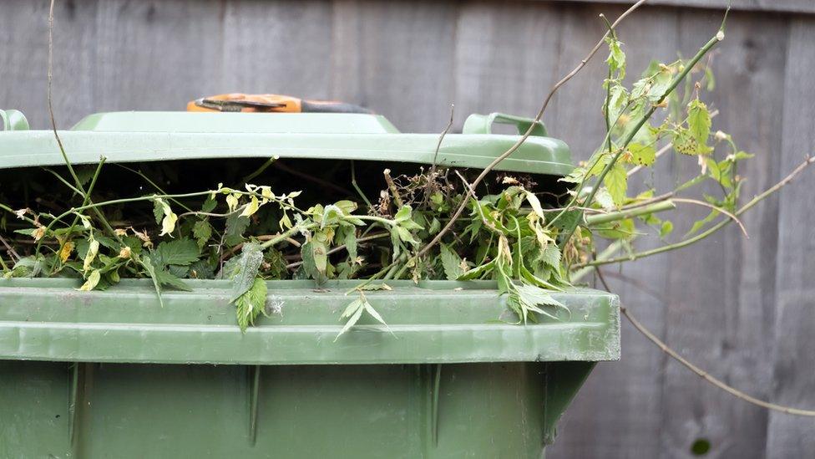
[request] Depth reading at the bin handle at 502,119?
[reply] approximately 102.1 cm
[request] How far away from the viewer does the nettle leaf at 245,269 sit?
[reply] approximately 84.3 cm
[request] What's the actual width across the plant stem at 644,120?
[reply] approximately 0.5 cm
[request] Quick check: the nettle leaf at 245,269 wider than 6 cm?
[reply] no
